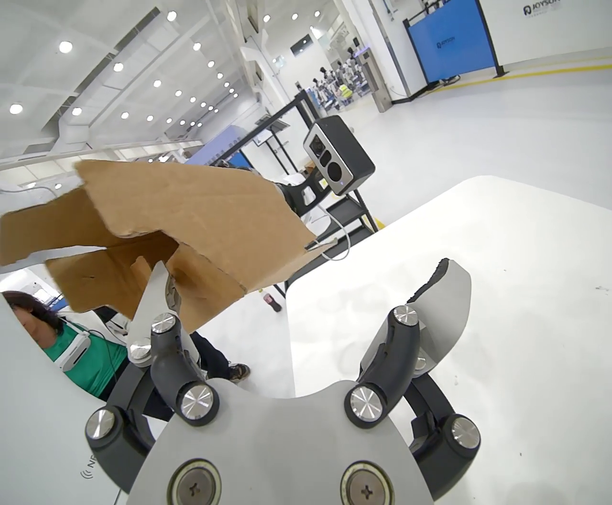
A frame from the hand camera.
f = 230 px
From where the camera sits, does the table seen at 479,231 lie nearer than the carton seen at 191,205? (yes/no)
No
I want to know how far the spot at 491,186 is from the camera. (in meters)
About 0.481 m
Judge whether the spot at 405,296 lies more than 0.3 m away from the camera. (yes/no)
Yes
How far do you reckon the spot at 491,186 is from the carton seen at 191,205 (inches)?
About 25.4 in
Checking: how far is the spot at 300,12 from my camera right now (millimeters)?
About 4572 mm
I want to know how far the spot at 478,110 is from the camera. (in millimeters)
About 2210 mm
